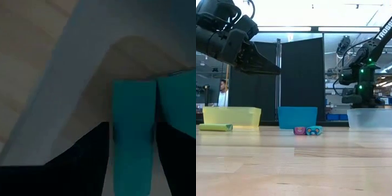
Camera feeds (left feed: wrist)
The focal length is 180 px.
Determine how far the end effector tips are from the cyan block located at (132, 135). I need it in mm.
6 mm.
